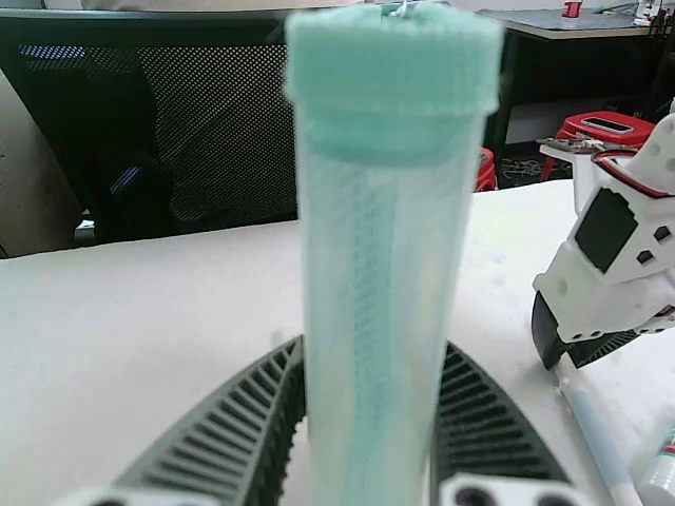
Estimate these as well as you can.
Question: What's the distance between the spot at pixel 604,393 and the spot at pixel 516,138?
[A] 417.1 cm
[B] 221.8 cm
Answer: [B]

Question: From this vantage point, how far off is the pen near 596,432?
[A] 27.3 cm
[B] 118.1 cm
[C] 72.5 cm
[D] 44.5 cm
Answer: [A]

Question: What's the 3D distance the spot at pixel 124,460 to the pen near 596,432?
[A] 18.4 cm
[B] 26.3 cm
Answer: [B]

Question: Find the depth of the spot at pixel 200,70.
[A] 49.4 cm
[B] 11.2 cm
[C] 23.5 cm
Answer: [A]

Question: I'd like the distance from the camera to the spot at pixel 124,460.
[A] 15.3 cm
[B] 25.7 cm
Answer: [B]

Question: Tell me the distance from the camera to the spot at pixel 486,276.
[A] 21.7 cm
[B] 41.8 cm
Answer: [B]

Question: What's the as-the-crow-flies distance from the spot at pixel 198,274 to the spot at pixel 200,70?
[A] 6.2 cm
[B] 23.1 cm
[C] 12.0 cm
[D] 3.2 cm
Answer: [B]

Question: Which is nearer to the camera, would you say: the spot at pixel 521,292 or the spot at pixel 604,393?
[A] the spot at pixel 604,393
[B] the spot at pixel 521,292
Answer: [A]

